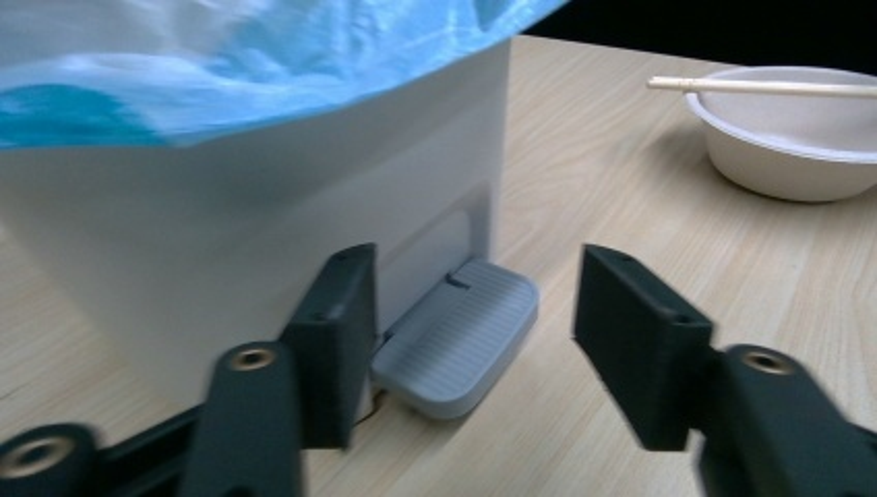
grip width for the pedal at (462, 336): 4.1 cm
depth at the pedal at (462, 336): 16.5 cm
